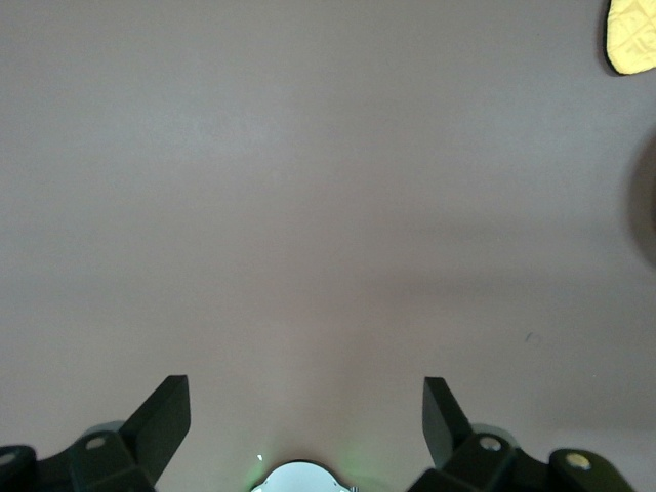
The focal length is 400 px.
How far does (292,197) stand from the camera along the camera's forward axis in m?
0.627

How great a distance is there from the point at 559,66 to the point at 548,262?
0.299 m

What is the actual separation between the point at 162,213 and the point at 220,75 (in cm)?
23.4

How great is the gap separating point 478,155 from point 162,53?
1.644 feet

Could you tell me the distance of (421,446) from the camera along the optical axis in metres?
0.712

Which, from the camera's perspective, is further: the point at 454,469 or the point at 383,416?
the point at 383,416

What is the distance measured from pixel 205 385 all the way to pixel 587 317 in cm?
66.4

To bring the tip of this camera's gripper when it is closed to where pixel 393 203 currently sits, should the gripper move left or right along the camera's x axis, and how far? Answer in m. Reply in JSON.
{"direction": "right", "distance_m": 0.107}

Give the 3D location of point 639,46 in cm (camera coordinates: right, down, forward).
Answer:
(43.5, -28.8, 55.9)

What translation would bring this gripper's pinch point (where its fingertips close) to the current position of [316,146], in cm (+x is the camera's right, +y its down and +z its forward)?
(-1.3, -22.2, 44.6)

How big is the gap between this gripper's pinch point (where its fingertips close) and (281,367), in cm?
54.7

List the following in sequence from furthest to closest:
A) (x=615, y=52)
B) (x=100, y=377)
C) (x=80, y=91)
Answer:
(x=100, y=377) → (x=80, y=91) → (x=615, y=52)

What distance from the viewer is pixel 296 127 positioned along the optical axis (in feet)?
1.986

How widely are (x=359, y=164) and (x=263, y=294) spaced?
0.860 feet

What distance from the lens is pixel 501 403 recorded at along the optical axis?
692 millimetres

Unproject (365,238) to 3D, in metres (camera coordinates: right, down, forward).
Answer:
(0.055, -0.019, 0.638)

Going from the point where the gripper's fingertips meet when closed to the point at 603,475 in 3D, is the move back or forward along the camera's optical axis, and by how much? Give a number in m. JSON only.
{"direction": "back", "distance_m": 0.072}

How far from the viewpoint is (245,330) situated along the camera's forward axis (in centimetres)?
67.5

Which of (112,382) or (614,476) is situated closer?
(614,476)

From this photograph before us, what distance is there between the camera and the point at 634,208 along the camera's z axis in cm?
62.1

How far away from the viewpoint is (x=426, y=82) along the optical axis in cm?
58.9

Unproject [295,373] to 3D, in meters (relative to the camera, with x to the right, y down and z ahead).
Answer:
(-0.062, 0.214, 0.689)

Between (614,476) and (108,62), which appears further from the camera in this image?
(108,62)

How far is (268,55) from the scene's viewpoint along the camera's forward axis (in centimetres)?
58.6

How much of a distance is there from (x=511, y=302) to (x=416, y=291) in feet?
0.525

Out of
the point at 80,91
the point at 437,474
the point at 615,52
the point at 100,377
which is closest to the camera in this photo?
the point at 437,474

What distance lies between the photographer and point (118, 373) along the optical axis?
2.284ft
